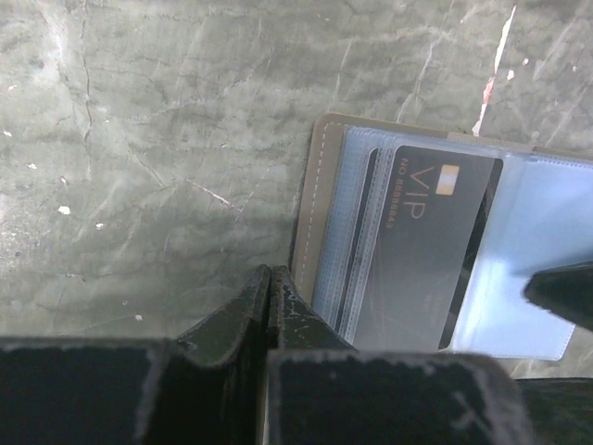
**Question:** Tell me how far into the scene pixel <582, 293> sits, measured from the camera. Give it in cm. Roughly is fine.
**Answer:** 16 cm

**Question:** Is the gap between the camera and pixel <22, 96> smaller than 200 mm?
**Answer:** Yes

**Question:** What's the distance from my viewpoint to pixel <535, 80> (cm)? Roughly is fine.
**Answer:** 17 cm

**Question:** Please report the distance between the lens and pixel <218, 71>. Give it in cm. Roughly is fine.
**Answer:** 13 cm

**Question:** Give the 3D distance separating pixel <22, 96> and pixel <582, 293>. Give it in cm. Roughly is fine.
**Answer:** 20 cm

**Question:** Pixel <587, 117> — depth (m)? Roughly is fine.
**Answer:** 0.19 m

